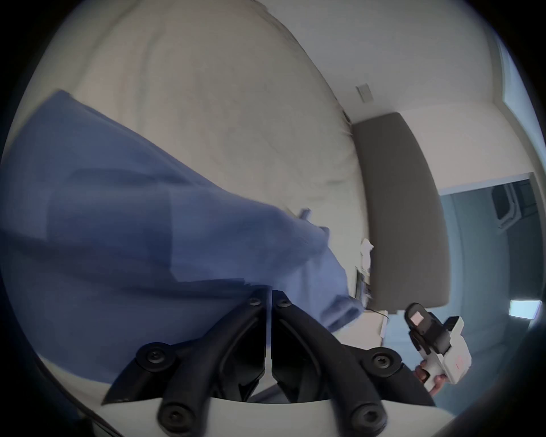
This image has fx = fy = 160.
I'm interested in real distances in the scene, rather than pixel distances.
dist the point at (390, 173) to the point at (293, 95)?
91.1 centimetres
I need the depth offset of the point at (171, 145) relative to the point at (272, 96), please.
-13.2 centimetres
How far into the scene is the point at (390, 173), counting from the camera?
86.2 centimetres
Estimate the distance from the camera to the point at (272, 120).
21.5 centimetres
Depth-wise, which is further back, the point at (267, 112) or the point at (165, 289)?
The point at (267, 112)
